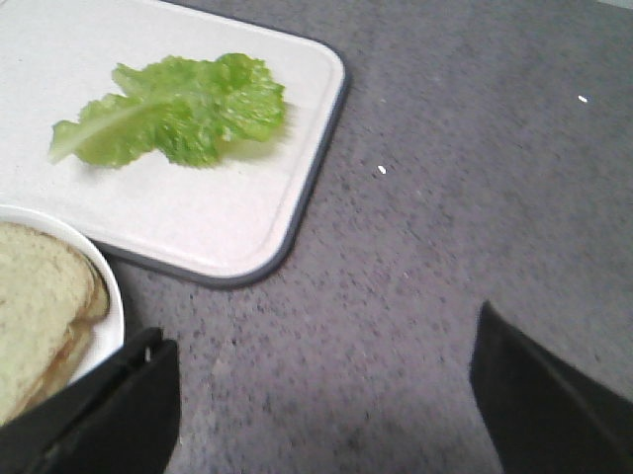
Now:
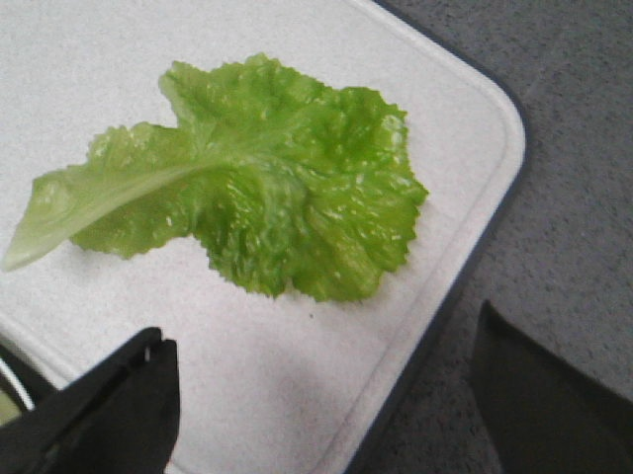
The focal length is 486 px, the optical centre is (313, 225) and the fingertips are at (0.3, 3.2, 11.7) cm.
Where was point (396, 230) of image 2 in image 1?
[272, 108]
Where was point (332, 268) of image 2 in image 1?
[242, 137]
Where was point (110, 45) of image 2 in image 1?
[75, 72]
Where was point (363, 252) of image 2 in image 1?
[257, 123]
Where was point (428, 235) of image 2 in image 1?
[299, 120]
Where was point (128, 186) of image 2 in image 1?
[108, 116]
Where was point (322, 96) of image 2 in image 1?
[212, 63]
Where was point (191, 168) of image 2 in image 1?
[143, 105]
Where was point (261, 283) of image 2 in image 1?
[204, 162]
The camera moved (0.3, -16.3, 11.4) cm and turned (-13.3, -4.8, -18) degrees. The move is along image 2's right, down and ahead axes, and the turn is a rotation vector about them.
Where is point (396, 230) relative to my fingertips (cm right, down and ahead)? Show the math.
Match in image 1: (272, 108)
Lens distortion: small
With the camera's turn undone = (272, 108) rotated by (13.3, 4.8, 18) degrees = (371, -20)
Parallax in y = -20 - 230 = -250 px
Pixels from centre = -20 - 225 = -245 px
Depth = (focal length × move down - pixels from centre × move ahead) / parallax = (486 × (-16.3) - (-245) × 11.4) / (-250) = (-7921.8 - (-2793)) / (-250) = -5128.8 / (-250) = 20.5 cm
Right of the camera = (x - centre x) × depth / focal length = (396 - 313) × 20.5 / 486 = 3.5 cm
Down from the camera = (y - centre y) × depth / focal length = (230 - 225) × 20.5 / 486 = 0.2 cm
From the fingertips = (right, down, depth) - fingertips = (3.5, 0.2, 20.5) - (0.3, 3.2, 11.7) = (3.2, -3.0, 8.8) cm
If I closed now, would that point be between the fingertips? no
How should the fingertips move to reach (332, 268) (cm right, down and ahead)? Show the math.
Match in image 1: (242, 137)
Lens distortion: small
With the camera's turn undone = (242, 137) rotated by (13.3, 4.8, 18) degrees = (330, 3)
Parallax in y = 3 - 268 = -265 px
Pixels from centre = 3 - 225 = -222 px
Depth = (focal length × move down - pixels from centre × move ahead) / parallax = (486 × (-16.3) - (-222) × 11.4) / (-265) = (-7921.8 - (-2530.8)) / (-265) = -5391 / (-265) = 20.3 cm
Right of the camera = (x - centre x) × depth / focal length = (332 - 313) × 20.3 / 486 = 0.8 cm
Down from the camera = (y - centre y) × depth / focal length = (268 - 225) × 20.3 / 486 = 1.8 cm
From the fingertips = (right, down, depth) - fingertips = (0.8, 1.8, 20.3) - (0.3, 3.2, 11.7) = (0.5, -1.4, 8.6) cm
If I closed now, would that point be between the fingertips? no
